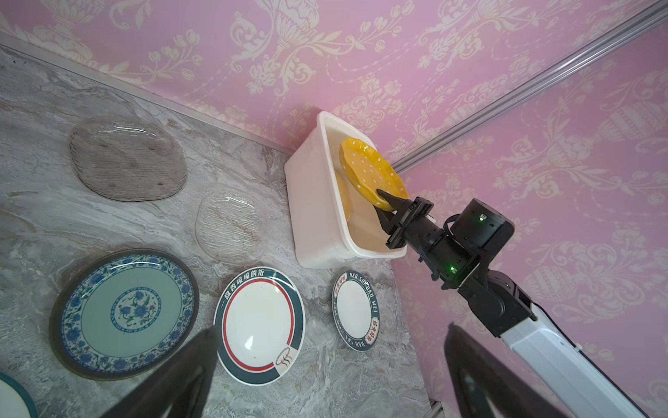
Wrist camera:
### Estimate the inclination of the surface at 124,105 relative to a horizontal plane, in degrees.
0°

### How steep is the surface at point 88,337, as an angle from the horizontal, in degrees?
3°

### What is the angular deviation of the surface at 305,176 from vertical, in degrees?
1°

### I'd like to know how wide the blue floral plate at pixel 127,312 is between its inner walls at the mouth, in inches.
5.4 inches

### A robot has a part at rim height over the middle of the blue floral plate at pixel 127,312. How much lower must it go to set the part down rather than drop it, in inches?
0.5 inches

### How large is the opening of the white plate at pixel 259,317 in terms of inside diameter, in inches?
6.4 inches

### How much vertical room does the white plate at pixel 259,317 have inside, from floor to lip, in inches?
0.5 inches

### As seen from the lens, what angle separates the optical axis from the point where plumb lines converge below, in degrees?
54°

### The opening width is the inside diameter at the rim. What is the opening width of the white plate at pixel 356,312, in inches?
6.1 inches

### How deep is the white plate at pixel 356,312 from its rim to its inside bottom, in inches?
0.4 inches

